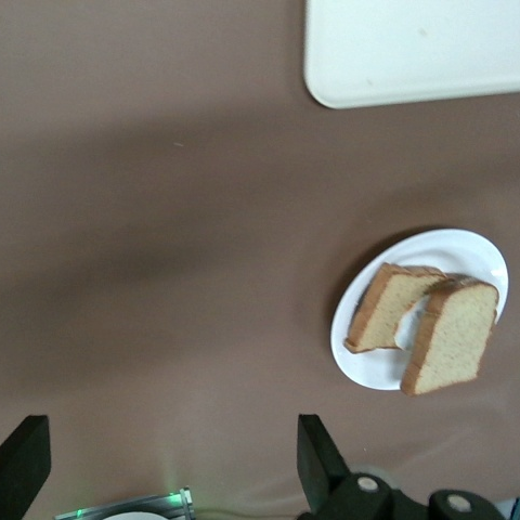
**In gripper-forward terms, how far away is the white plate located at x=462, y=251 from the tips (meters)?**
0.308 m ahead.

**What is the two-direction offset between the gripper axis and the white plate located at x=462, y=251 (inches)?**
You'd move 11.9 in right and 2.0 in up.

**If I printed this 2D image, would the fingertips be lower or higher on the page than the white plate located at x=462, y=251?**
The fingertips are lower in the 2D image.

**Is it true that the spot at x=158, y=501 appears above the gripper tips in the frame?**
No.

